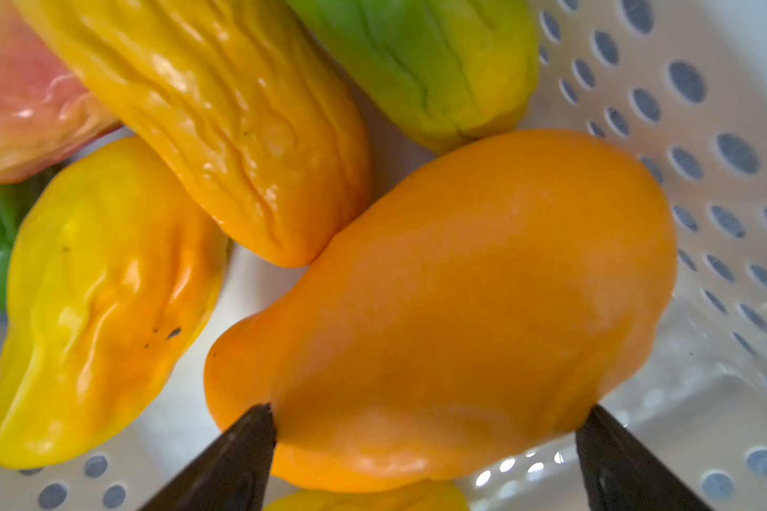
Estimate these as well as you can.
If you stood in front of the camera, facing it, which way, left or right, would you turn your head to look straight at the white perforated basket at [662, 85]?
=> Left
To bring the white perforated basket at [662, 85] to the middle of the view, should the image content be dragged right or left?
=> Left
